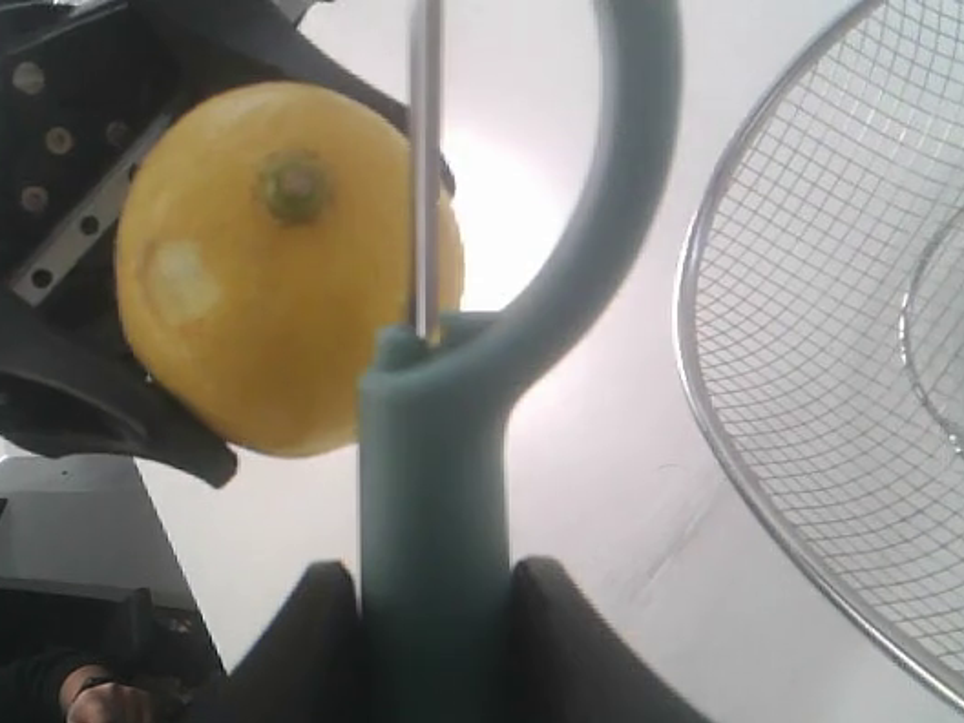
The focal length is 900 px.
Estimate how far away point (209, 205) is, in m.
0.118
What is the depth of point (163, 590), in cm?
126.0
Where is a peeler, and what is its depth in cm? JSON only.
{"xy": [437, 493], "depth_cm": 9.9}
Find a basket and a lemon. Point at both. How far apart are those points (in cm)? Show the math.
Basket: pixel (849, 349), depth ≈ 31.9 cm
Lemon: pixel (256, 274), depth ≈ 11.8 cm
Difference in the image plane ≈ 17.5 cm
Depth difference = 31.9 - 11.8 = 20.1 cm
Distance = √(difference in the image plane² + depth difference²) = √(17.5² + 20.1²) = 26.7 cm
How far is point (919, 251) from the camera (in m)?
0.311
